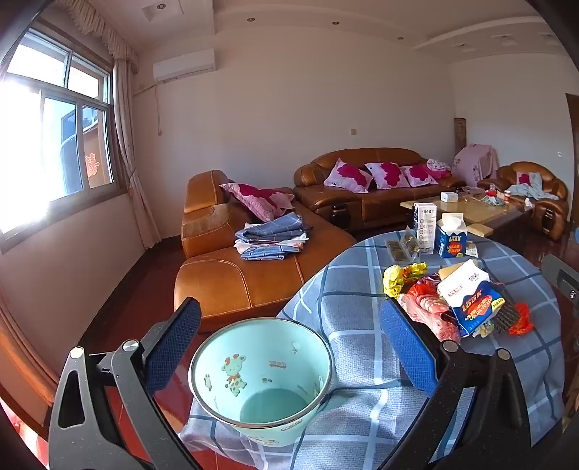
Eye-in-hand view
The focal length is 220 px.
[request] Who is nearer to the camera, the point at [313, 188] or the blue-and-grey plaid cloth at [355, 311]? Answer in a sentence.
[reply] Comparing how far the point at [313, 188] and the blue-and-grey plaid cloth at [355, 311] are from the camera, the nearer is the blue-and-grey plaid cloth at [355, 311].
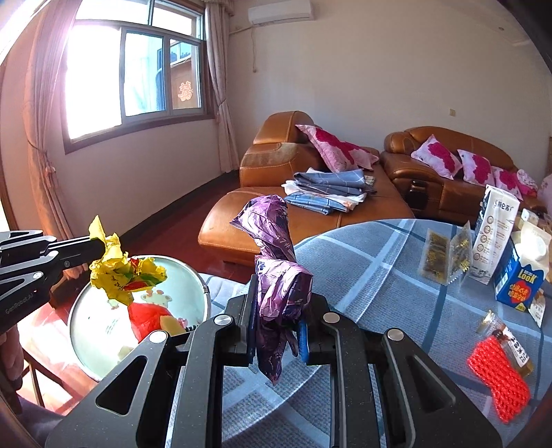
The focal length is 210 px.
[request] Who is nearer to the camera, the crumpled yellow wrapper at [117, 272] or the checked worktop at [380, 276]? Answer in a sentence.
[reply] Comparing how far the crumpled yellow wrapper at [117, 272] and the checked worktop at [380, 276] are from the camera, the nearer is the crumpled yellow wrapper.
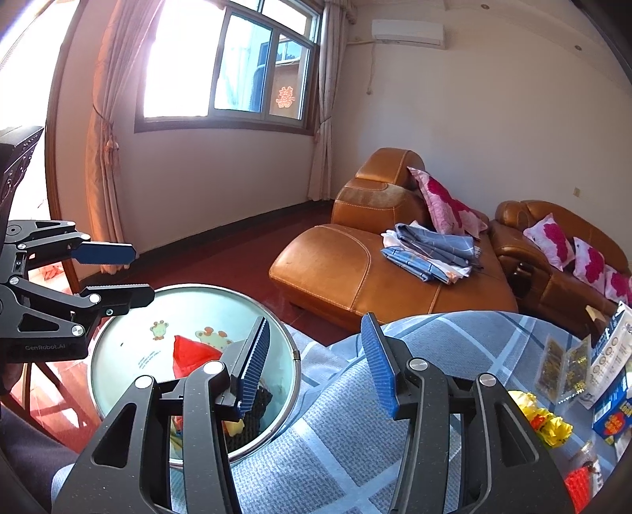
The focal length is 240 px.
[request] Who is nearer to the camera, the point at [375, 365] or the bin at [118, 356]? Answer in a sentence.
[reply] Comparing how far the point at [375, 365] and the bin at [118, 356] are from the camera, the nearer is the point at [375, 365].
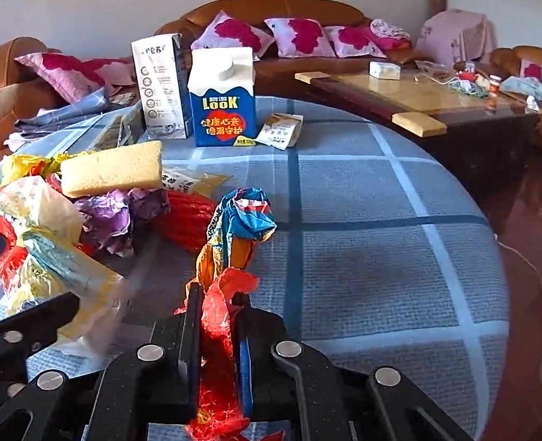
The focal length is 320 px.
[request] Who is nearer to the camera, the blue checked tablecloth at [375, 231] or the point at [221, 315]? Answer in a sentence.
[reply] Comparing how far the blue checked tablecloth at [375, 231] and the point at [221, 315] are from the camera, the nearer is the point at [221, 315].
